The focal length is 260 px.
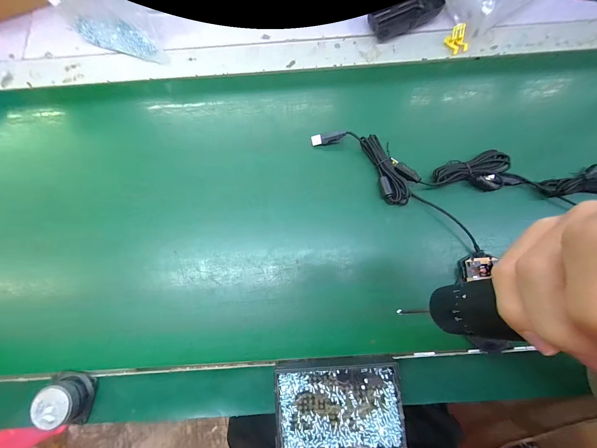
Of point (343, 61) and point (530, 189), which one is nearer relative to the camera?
point (530, 189)

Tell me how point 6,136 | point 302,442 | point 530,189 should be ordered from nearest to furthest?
point 302,442
point 530,189
point 6,136

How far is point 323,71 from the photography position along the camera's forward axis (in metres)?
0.387

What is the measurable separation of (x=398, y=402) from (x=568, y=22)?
0.602 m

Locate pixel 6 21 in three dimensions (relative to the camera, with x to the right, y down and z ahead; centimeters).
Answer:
(-46.4, -32.1, 40.8)

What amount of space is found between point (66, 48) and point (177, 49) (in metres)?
0.174

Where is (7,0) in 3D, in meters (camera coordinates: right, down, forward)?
(-0.459, -0.352, 0.406)

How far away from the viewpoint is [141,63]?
15.46 inches

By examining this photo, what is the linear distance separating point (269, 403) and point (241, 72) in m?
0.453

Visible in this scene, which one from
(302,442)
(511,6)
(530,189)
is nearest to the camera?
(302,442)

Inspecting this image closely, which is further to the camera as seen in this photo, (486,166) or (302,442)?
(486,166)

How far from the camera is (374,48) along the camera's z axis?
392 mm

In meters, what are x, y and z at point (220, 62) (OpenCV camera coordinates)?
(-0.119, -0.247, 0.393)

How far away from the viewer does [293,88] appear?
38.2 cm

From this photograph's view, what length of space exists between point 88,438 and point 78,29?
1.305 metres

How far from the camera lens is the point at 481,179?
332 millimetres

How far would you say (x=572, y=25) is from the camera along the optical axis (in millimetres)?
396

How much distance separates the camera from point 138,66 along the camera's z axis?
0.392 m

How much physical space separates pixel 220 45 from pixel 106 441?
1.347 metres

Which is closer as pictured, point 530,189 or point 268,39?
point 530,189

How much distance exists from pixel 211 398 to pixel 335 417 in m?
0.148

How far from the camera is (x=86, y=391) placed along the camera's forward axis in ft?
0.979

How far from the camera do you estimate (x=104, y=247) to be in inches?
22.11
